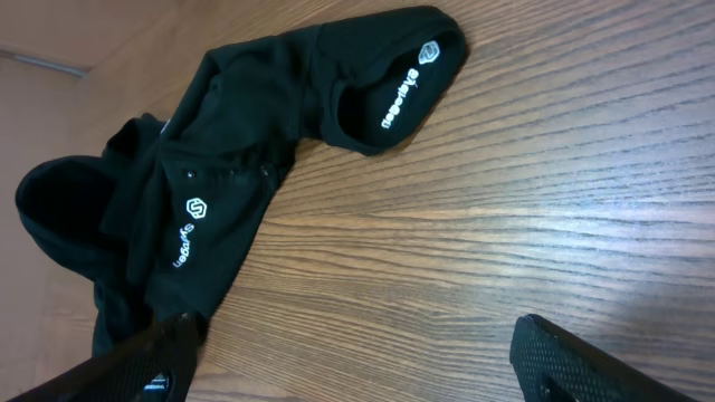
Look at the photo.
Prompt: how much do i slide the jaws over and up or down so they're lined up on the fabric at (341,83)
(Unit: cm) Reply in plain English.
Response: The end effector points straight at the fabric at (341,83) after shifting 1.2 cm to the left and 3.4 cm up.

Prompt: Measure how far the small white logo at (194,204) is from the gripper's fingertips. (Unit: cm) Reply in plain English.
Response: The gap between the jaw tips and the small white logo at (194,204) is about 33.7 cm.

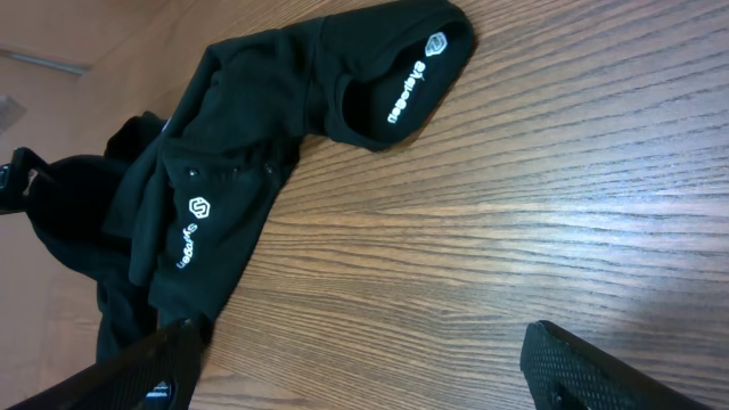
Prompt: how much do i slide the jaws over and up or down so they're lined up on the fabric at (345,75)
(Unit: cm) Reply in plain English.
Response: The end effector points straight at the fabric at (345,75) after shifting 1.4 cm to the left and 4.1 cm up.

Prompt: Measure how far the small white logo at (198,204) is from the gripper's fingertips. (Unit: cm) Reply in plain English.
Response: The gap between the jaw tips and the small white logo at (198,204) is about 33.5 cm.

